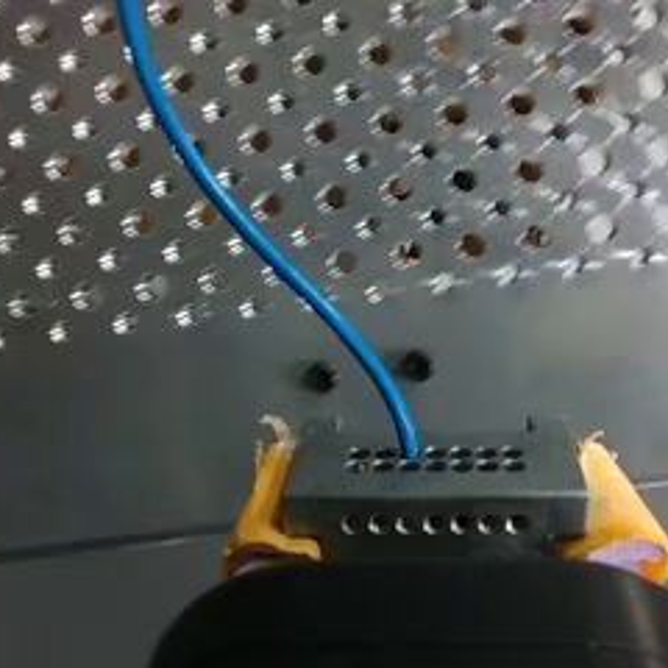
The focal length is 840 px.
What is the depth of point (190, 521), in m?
0.27
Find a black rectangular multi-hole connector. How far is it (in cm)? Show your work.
Position in the image: (480, 499)
Edges: (285, 489), (585, 489)
Span in pixels = 585 − 285 = 300 px
Real span ≈ 4.1 cm
Distance from the camera = focal length × real span / span in pixels = 840 × 4.1 / 300 = 11.5 cm
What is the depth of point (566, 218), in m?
0.25
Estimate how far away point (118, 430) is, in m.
0.27
